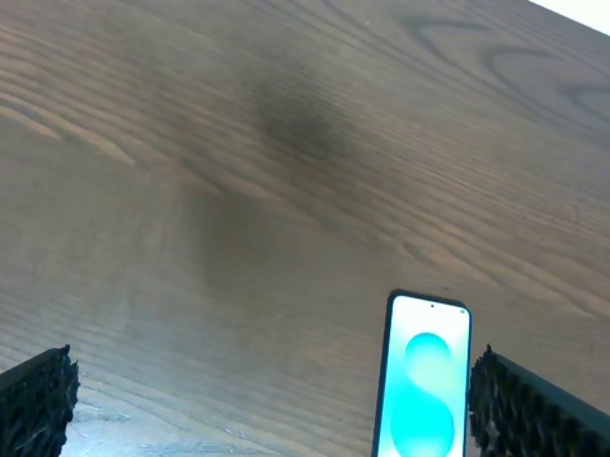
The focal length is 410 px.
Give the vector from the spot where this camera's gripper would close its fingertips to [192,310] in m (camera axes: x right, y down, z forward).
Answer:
(-0.079, 0.029, 0.216)

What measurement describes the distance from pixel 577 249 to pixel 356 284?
241 millimetres

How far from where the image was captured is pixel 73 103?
0.322 m

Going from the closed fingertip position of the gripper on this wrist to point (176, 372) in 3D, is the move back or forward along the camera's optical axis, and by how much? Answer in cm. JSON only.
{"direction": "forward", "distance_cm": 20.2}

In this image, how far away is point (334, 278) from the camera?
348mm

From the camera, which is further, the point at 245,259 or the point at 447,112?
the point at 447,112

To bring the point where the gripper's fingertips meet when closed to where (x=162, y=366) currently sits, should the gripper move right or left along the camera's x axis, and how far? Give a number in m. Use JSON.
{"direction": "left", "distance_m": 0.097}

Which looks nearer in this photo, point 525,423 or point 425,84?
point 525,423

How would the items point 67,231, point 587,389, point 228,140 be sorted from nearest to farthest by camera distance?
1. point 67,231
2. point 228,140
3. point 587,389

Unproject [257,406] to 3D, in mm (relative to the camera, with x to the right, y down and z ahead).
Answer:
(-36, 134, 307)

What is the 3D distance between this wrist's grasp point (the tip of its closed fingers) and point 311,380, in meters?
0.244

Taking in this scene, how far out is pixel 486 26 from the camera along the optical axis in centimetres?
46.9

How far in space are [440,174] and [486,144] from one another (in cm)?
6.8

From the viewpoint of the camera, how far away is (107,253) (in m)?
0.303

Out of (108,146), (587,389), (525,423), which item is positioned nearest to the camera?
(525,423)

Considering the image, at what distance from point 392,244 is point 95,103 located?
0.911ft

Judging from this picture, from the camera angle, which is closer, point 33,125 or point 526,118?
point 33,125

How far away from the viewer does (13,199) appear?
11.53 inches

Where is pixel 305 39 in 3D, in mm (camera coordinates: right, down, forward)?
(0, -182, 398)

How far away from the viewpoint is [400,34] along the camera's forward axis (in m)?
0.432

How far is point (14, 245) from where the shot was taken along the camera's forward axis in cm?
28.6

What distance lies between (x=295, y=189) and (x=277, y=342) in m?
0.128

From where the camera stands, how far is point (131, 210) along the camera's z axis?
0.315 metres

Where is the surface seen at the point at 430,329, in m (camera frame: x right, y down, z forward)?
(0.104, 0.085, 0.353)

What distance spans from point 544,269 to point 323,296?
0.738 feet

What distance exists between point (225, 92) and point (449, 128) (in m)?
0.222

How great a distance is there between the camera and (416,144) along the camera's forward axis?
0.404 m
